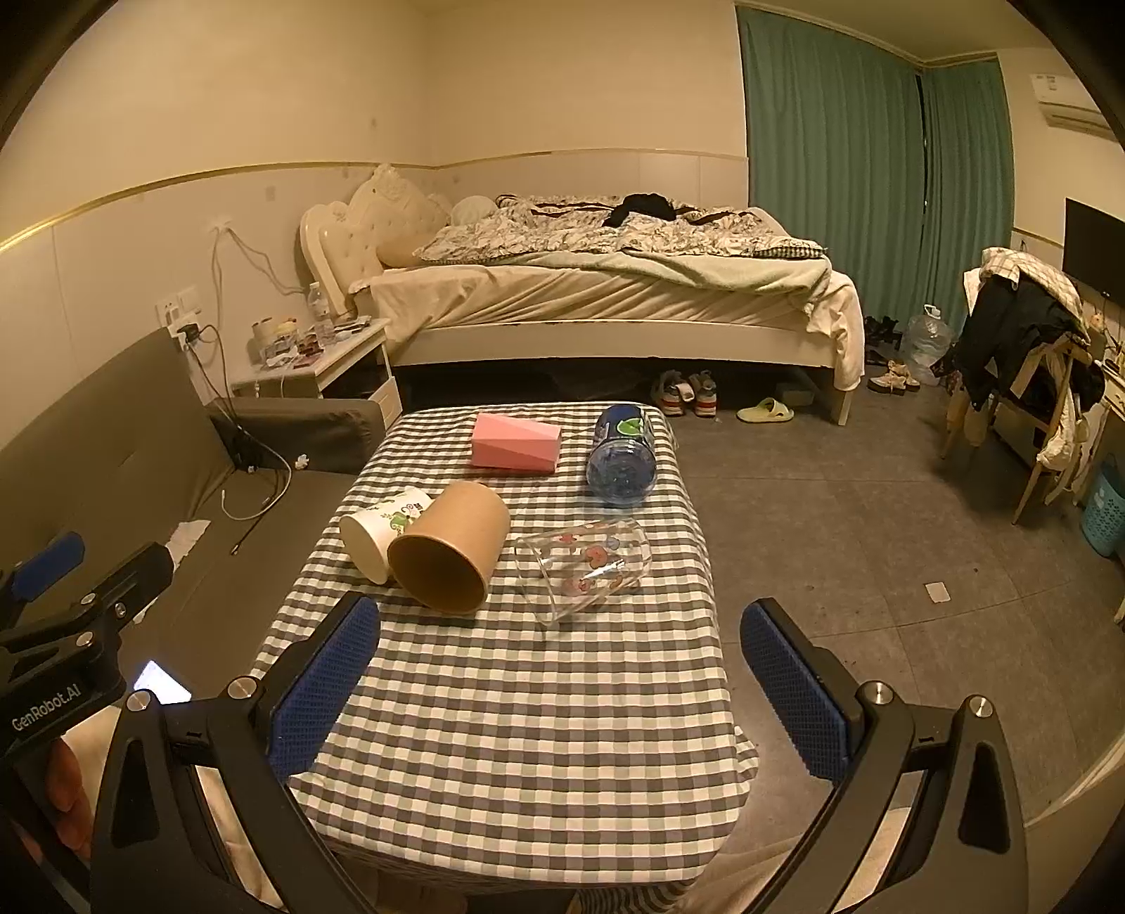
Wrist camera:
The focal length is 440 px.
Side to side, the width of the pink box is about 5.9 cm.
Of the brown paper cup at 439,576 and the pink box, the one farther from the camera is the pink box.
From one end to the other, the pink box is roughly 10.0 cm.
